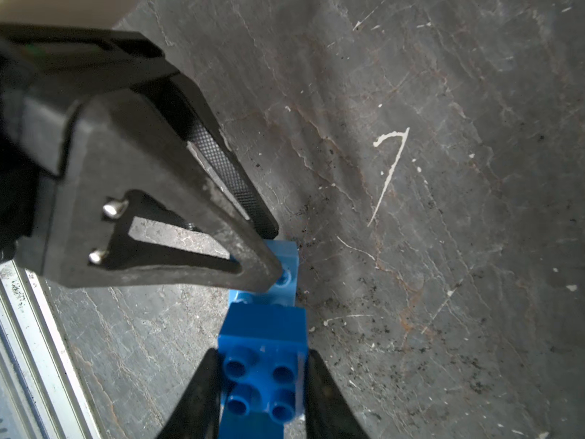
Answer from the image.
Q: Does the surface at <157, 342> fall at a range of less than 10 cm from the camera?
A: no
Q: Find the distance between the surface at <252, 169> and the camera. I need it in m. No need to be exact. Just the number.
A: 0.19
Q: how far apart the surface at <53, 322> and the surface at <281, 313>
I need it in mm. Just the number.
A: 257
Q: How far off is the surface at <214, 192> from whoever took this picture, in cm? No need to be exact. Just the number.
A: 8
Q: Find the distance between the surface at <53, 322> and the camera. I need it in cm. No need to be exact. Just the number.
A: 21
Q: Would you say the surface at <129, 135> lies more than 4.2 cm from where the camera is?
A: yes
